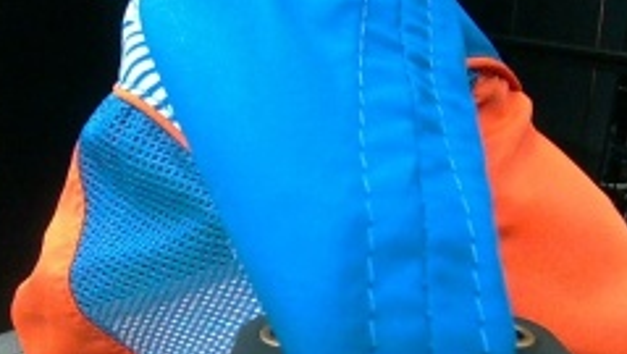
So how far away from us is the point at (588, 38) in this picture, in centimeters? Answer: The range from the camera to the point at (588, 38) is 153 cm.
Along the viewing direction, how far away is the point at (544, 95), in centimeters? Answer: Along the camera's viewing axis, the point at (544, 95) is 164 cm out.
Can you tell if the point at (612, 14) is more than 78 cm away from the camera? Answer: Yes
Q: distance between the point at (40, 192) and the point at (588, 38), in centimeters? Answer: The Euclidean distance from the point at (40, 192) to the point at (588, 38) measures 144 cm.
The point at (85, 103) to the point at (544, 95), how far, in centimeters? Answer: The straight-line distance between the point at (85, 103) and the point at (544, 95) is 122 cm.
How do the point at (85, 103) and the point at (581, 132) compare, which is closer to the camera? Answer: Of the point at (85, 103) and the point at (581, 132), nearest the camera position is the point at (85, 103).
